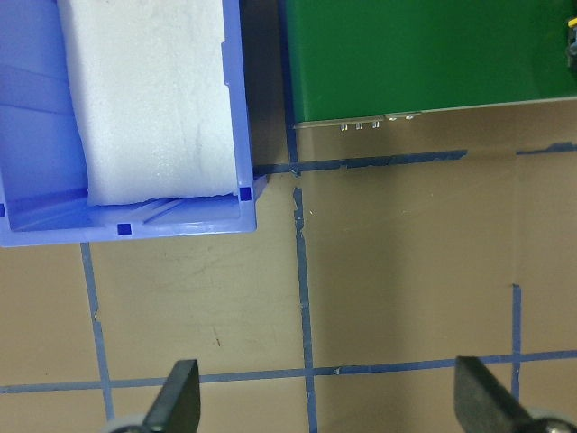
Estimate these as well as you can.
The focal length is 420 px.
depth from camera for the point at 96,118
Give it in mm. Leave out the unit.

412

Find which of the point at 218,277 and the point at 444,85 lies farther from the camera.

point at 218,277

Has the point at 109,378 got more than 220 mm of space between it and the camera?

yep

